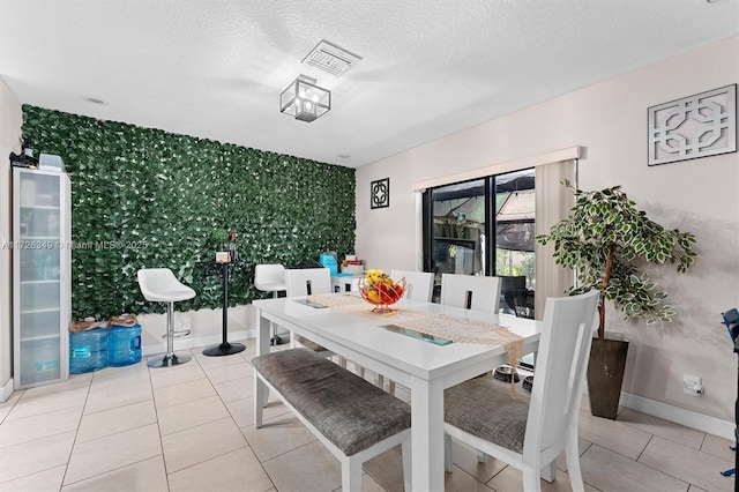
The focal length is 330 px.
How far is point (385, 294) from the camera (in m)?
2.121
